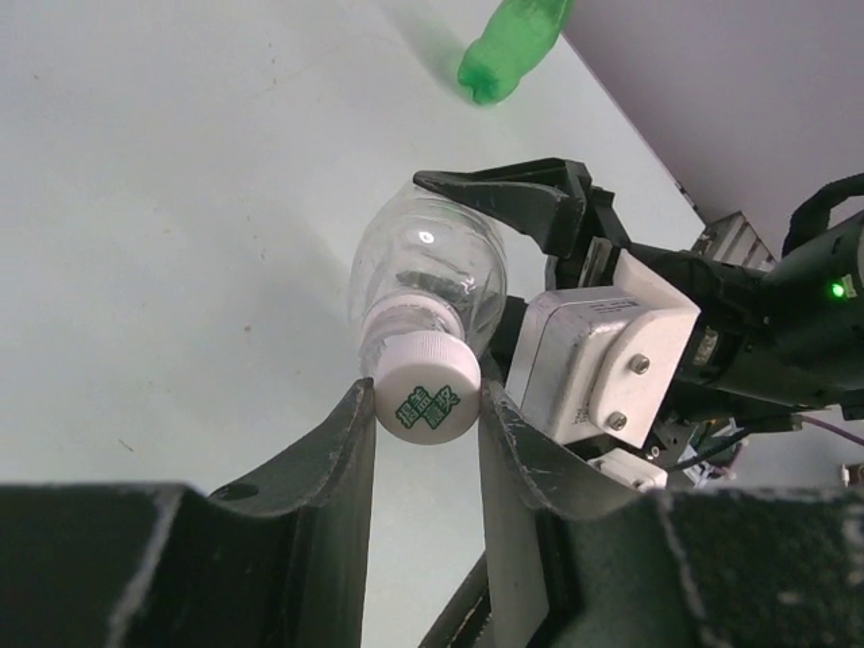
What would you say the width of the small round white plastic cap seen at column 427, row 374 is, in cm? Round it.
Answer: Approximately 3 cm.
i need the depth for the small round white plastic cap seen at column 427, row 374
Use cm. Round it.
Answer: Approximately 13 cm.
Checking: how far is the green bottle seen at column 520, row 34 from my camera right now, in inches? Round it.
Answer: Approximately 18 in.
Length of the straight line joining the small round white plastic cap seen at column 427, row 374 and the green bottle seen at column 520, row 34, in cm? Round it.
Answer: Approximately 43 cm.
